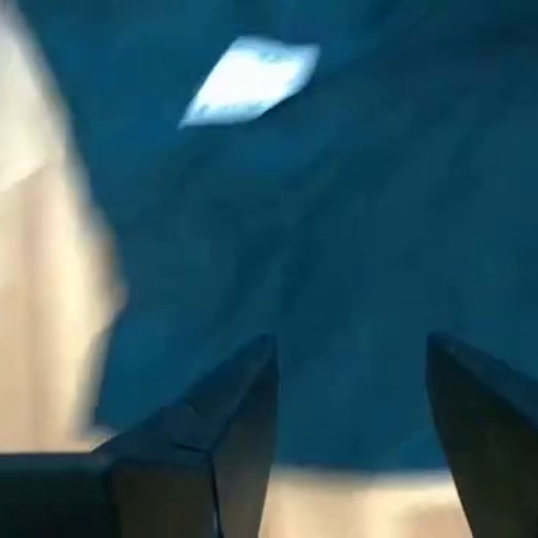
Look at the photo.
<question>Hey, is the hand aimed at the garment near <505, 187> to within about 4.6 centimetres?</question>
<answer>no</answer>
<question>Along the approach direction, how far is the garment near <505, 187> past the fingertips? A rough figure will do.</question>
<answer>3 inches ahead.</answer>
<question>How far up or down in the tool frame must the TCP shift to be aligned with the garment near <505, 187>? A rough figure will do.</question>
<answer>The gripper should go 1 inch up.</answer>
